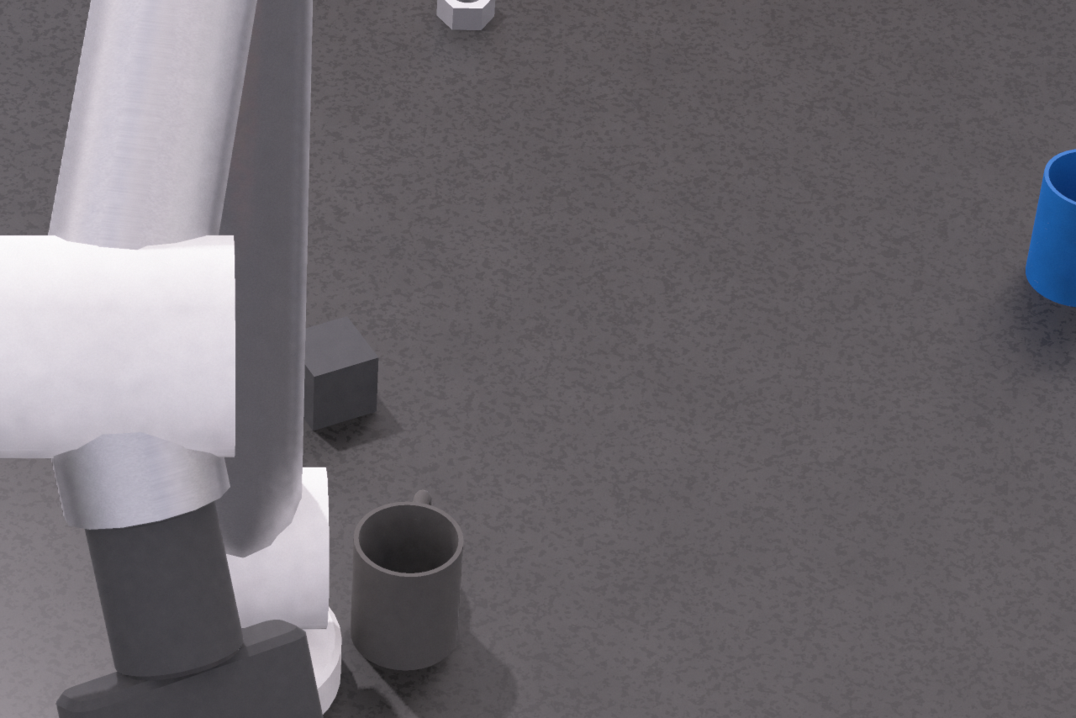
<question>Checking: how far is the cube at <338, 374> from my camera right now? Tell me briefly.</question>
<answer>Around 2.22 meters.</answer>
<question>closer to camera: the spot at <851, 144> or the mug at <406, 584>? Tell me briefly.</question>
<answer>Pretty sure it's the mug at <406, 584>.</answer>
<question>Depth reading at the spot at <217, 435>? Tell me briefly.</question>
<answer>Roughly 1.44 meters.</answer>
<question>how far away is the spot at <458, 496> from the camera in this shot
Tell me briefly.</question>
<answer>It's 2.20 meters away.</answer>
